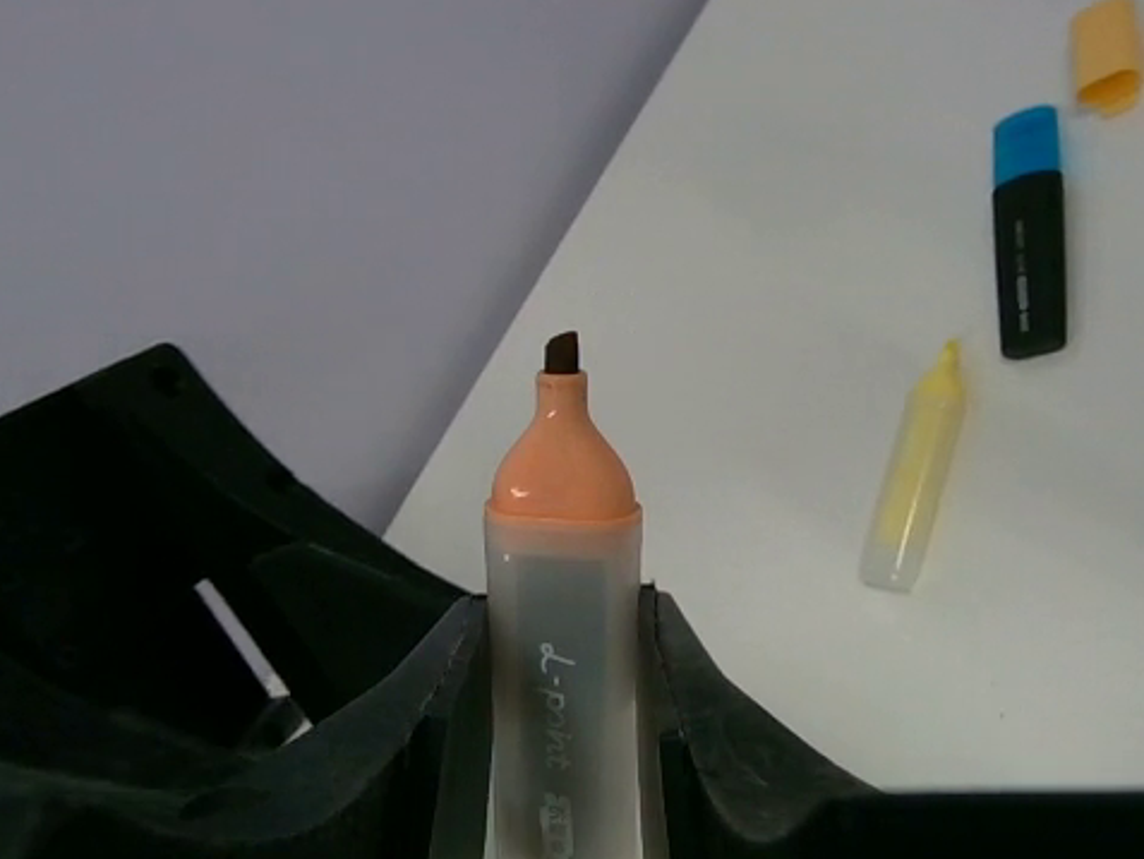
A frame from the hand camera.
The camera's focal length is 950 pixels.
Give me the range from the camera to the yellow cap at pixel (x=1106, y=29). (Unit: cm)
36.1 centimetres
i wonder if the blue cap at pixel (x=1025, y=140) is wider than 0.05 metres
no
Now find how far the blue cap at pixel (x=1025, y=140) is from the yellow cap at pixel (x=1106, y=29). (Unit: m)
0.048 metres
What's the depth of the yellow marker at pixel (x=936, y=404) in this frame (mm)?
369 millimetres
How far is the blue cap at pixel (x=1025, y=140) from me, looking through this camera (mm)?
372 millimetres
